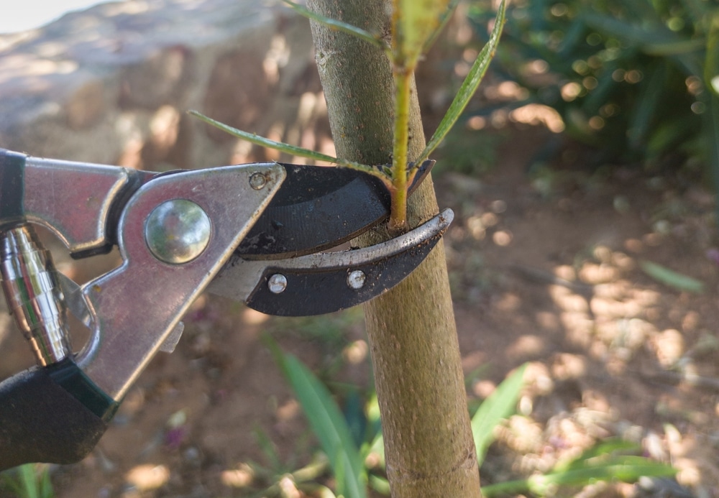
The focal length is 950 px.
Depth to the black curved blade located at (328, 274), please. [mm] 222 millimeters
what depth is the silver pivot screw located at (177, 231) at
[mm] 218 millimeters
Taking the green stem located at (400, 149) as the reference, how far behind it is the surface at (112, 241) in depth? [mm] 45 millimeters
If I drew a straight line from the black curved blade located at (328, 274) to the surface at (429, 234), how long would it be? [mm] 27 millimeters
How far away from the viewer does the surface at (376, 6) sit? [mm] 207 millimeters
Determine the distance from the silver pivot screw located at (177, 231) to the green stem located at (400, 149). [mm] 62 millimeters
